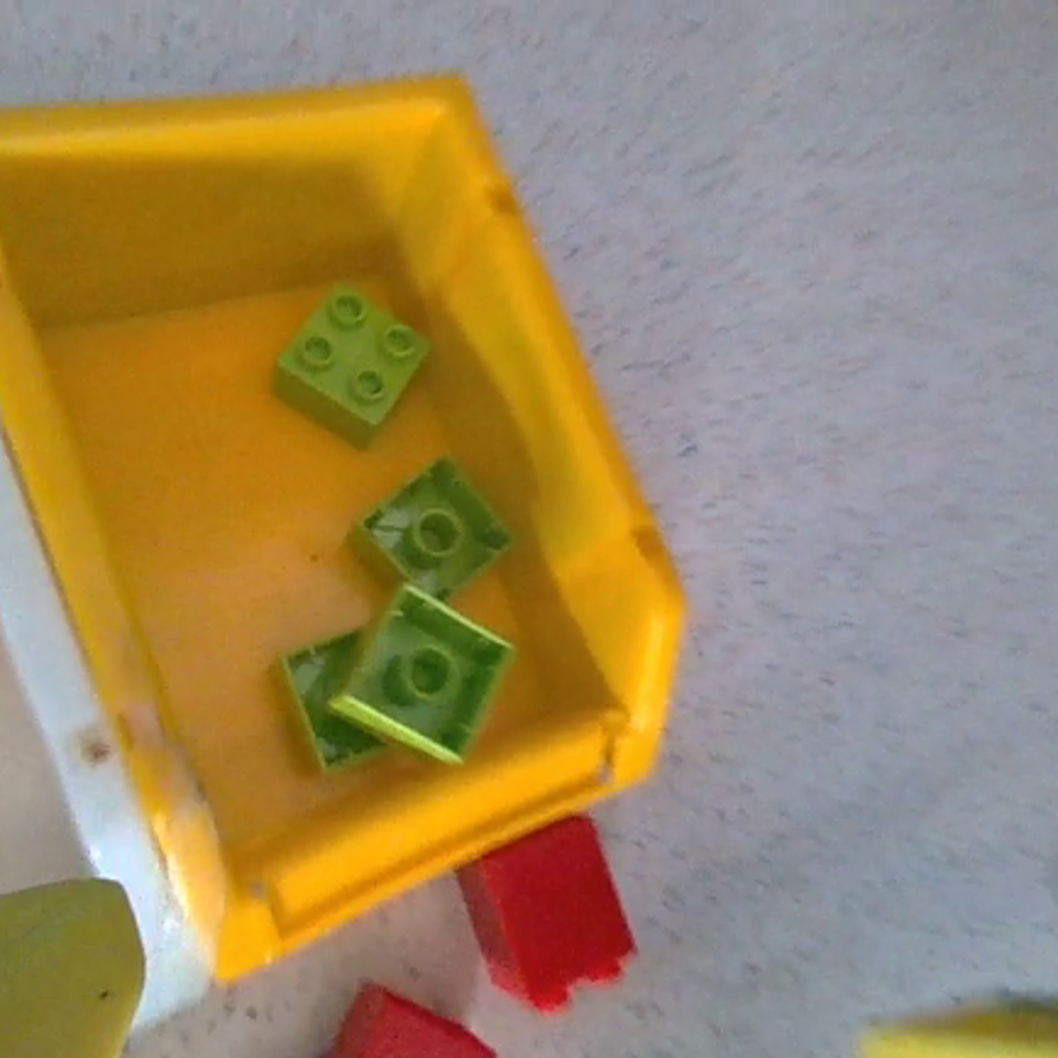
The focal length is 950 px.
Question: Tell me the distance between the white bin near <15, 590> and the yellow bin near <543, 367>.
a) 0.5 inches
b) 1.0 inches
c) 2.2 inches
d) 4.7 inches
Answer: d

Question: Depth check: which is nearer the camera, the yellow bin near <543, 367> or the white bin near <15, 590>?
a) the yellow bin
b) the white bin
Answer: b

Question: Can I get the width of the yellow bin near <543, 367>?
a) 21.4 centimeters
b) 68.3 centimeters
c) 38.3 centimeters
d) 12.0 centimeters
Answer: d

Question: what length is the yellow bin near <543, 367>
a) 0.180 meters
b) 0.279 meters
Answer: a

